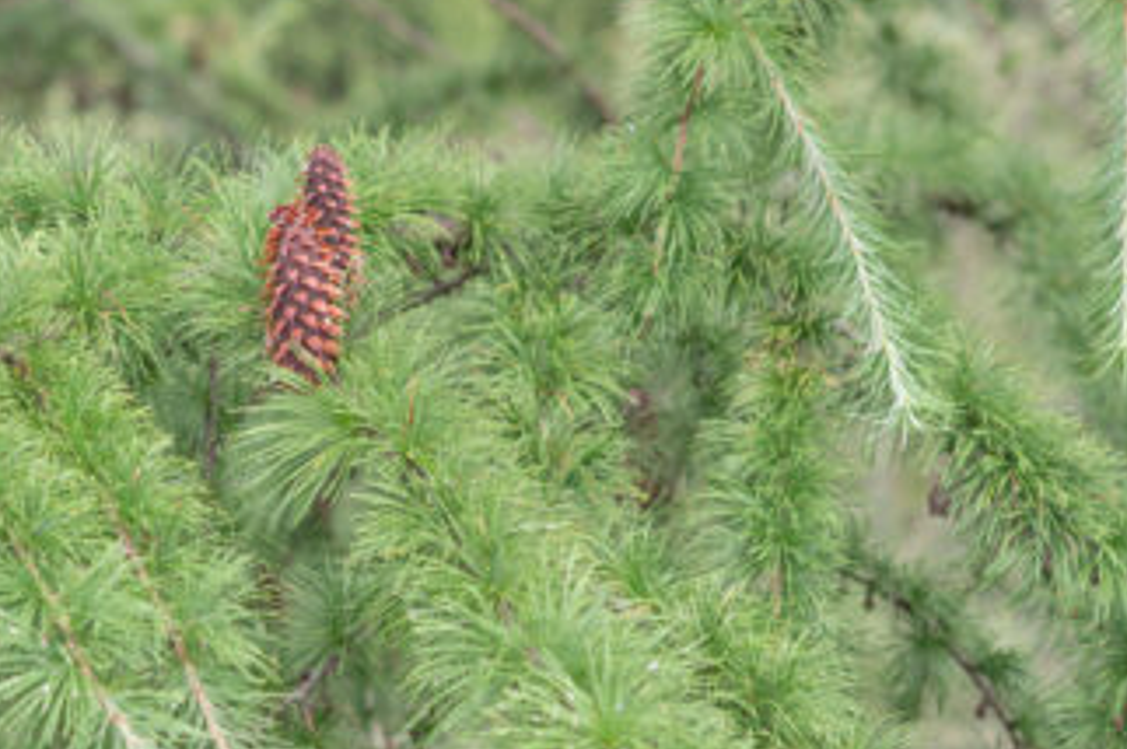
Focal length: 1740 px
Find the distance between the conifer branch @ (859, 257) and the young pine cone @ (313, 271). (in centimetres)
17cm
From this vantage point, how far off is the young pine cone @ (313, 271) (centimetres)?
48cm
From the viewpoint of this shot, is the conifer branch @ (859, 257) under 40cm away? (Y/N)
N
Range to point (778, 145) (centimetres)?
56cm
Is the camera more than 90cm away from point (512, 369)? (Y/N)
N
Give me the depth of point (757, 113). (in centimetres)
55cm
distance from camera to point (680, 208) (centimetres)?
53cm
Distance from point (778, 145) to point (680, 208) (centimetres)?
6cm
